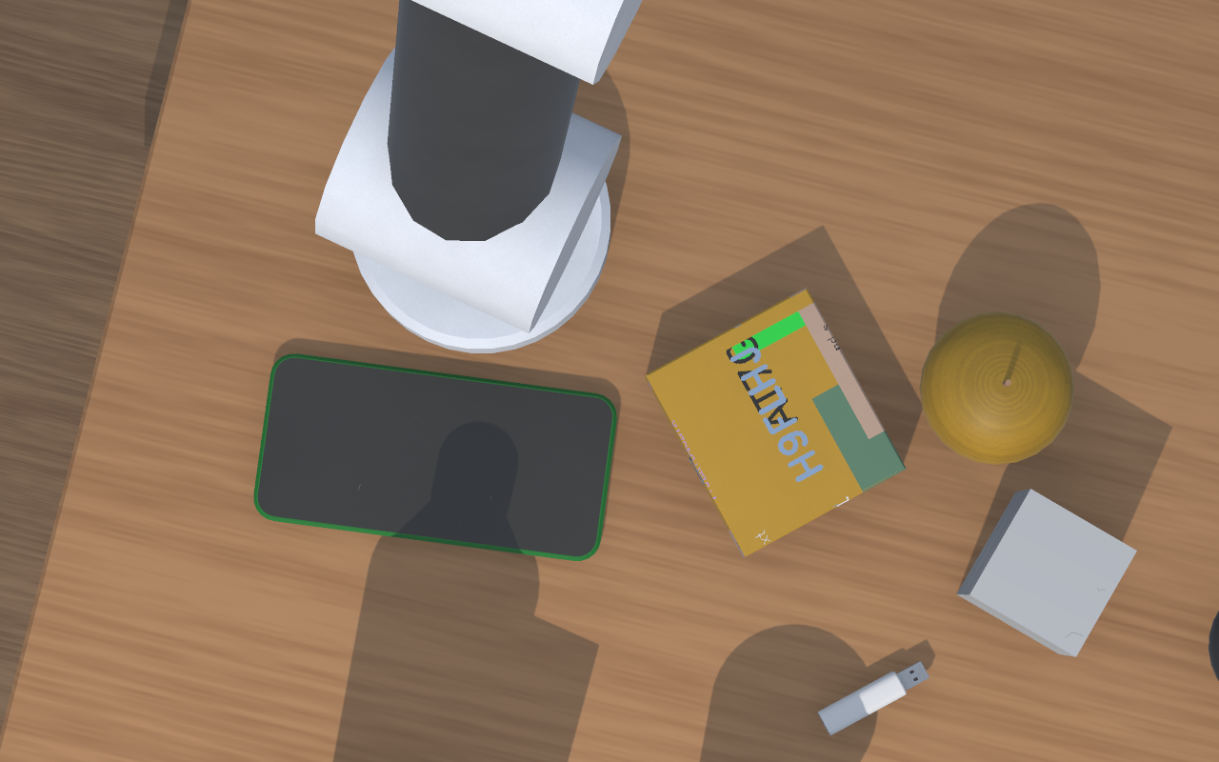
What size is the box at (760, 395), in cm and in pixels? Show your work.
Physical span: about 8.8 cm
Endpoints: (725, 332), (824, 512)
Apparent span = sqrt((824 - 725)^2 + (512 - 332)^2) = 205 px
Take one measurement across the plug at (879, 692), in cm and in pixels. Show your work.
Physical span: about 4.9 cm
Endpoints: (824, 723), (924, 669)
Apparent span = sqrt((924 - 824)^2 + (723 - 669)^2) = 114 px
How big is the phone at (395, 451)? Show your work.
Physical span: about 15.1 cm
Endpoints: (262, 434), (608, 480)
Apparent span = sqrt((608 - 262)^2 + (480 - 434)^2) = 349 px
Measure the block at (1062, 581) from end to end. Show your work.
Physical span: about 5.6 cm
Endpoints: (989, 539), (1105, 606)
Apparent span = sqrt((1105 - 989)^2 + (606 - 539)^2) = 134 px
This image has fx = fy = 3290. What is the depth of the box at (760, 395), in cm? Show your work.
Depth = focal length * physical span / apparent span = 3290 * 8.8 / 205 = 141.2 cm
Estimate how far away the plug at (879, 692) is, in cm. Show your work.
Depth = focal length * physical span / apparent span = 3290 * 4.9 / 114 = 141.4 cm
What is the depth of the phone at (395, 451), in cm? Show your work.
Depth = focal length * physical span / apparent span = 3290 * 15.1 / 349 = 142.3 cm
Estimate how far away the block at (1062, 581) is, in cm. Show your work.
Depth = focal length * physical span / apparent span = 3290 * 5.6 / 134 = 137.5 cm
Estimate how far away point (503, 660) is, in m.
1.427
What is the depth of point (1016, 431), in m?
1.378
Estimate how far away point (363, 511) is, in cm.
142.2
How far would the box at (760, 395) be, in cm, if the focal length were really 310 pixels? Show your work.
Depth = focal length * physical span / apparent span = 310 * 8.8 / 205 = 13.3 cm
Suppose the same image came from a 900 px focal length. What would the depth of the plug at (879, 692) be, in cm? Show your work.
Depth = focal length * physical span / apparent span = 900 * 4.9 / 114 = 38.7 cm
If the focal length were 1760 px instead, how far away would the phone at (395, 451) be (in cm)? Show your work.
Depth = focal length * physical span / apparent span = 1760 * 15.1 / 349 = 76.1 cm
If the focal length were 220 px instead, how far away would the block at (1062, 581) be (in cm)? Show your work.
Depth = focal length * physical span / apparent span = 220 * 5.6 / 134 = 9.2 cm
